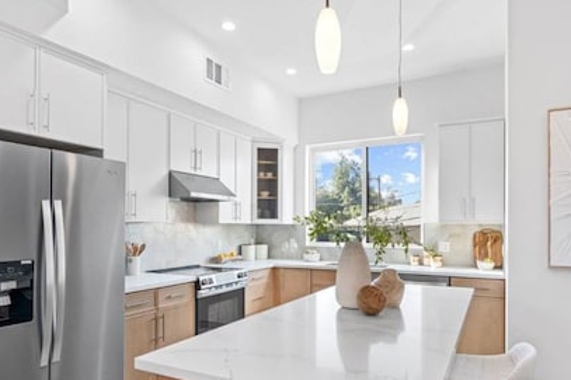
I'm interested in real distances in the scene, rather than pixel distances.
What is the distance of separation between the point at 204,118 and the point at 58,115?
1.72 meters

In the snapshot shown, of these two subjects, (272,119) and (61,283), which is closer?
(61,283)

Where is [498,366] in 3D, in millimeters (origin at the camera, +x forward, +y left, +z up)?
(1848, -980, -816)

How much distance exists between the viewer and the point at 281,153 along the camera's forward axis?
5329 millimetres

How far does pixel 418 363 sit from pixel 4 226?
6.69 ft

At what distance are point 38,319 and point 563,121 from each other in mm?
3445

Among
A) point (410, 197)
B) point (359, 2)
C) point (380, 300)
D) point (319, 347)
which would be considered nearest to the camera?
point (319, 347)

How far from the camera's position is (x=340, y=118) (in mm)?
5335

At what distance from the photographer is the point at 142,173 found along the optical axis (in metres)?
3.46

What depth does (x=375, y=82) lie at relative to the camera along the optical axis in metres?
5.00

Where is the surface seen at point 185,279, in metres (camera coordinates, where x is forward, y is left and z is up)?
(3.39, 0.84, -0.76)

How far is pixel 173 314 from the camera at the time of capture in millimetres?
3242

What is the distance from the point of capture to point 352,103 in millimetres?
5285

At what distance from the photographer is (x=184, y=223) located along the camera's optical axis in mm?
4367

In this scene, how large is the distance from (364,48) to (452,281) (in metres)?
2.34

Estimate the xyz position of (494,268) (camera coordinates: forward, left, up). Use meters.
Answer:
(4.12, -2.09, -0.80)

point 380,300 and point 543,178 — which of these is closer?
point 380,300

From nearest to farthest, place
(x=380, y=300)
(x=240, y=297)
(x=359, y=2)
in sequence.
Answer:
(x=380, y=300)
(x=359, y=2)
(x=240, y=297)

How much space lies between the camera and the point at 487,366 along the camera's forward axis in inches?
73.6

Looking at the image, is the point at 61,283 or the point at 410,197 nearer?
the point at 61,283

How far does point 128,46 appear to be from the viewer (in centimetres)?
304

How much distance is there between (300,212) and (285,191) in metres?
0.40

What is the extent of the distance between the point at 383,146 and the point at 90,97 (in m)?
3.46
